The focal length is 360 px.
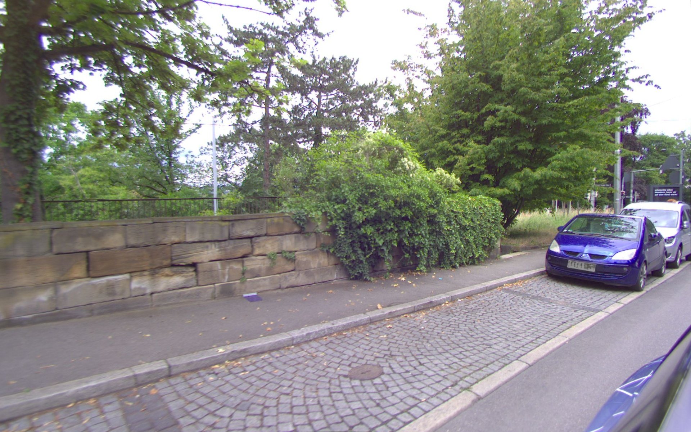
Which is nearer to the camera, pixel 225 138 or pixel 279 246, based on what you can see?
pixel 279 246

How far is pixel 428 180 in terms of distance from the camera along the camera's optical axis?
29.0 ft

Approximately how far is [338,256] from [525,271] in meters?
4.33

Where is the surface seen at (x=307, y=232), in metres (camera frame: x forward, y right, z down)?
(5.77, -0.53, 0.31)

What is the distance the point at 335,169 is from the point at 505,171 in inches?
351

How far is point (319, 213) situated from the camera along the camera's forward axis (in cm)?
566

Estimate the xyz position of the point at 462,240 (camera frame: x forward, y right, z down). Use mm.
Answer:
(8103, 2763, 624)

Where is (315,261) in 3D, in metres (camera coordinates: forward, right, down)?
(5.84, -0.42, 0.78)

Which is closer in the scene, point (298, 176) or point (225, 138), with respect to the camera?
point (298, 176)

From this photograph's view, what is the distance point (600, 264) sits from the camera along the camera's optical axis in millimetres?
6929

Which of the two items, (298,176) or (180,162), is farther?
(180,162)

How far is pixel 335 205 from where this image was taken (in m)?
6.03

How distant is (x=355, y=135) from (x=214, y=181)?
57.1 ft

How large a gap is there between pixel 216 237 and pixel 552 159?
12.2 metres

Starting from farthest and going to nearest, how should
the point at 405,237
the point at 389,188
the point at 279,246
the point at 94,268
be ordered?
the point at 405,237
the point at 389,188
the point at 279,246
the point at 94,268

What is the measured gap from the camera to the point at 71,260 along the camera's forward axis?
382 centimetres

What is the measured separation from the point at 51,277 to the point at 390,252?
5074mm

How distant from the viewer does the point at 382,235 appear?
6.36 meters

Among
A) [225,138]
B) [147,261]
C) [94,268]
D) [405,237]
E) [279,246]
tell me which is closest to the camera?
[94,268]

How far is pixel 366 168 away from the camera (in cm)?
649

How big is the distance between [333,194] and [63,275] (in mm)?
3871

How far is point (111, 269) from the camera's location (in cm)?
402

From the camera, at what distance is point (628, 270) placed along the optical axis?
6.71 metres
